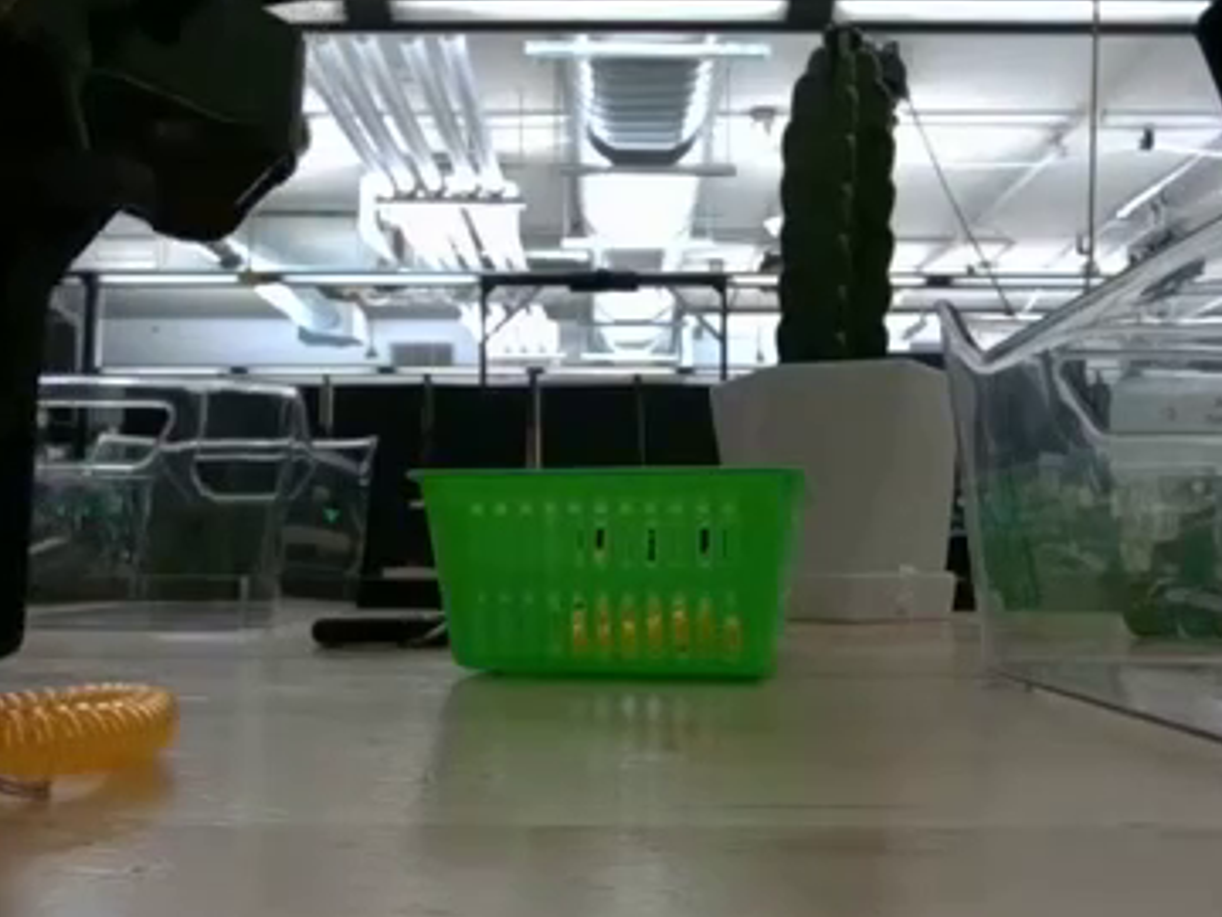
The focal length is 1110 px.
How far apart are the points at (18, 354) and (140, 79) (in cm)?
6.6
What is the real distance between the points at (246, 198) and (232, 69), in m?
0.033
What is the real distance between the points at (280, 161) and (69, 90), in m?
0.063
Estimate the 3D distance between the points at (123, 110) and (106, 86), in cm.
0.7
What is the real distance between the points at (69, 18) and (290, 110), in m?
0.045
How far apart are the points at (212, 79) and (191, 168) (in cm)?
2.7
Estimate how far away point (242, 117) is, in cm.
21.6
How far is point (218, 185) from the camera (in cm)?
24.0
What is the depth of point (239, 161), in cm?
23.3
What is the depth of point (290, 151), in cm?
22.5
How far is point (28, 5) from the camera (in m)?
0.187
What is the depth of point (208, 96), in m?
0.212
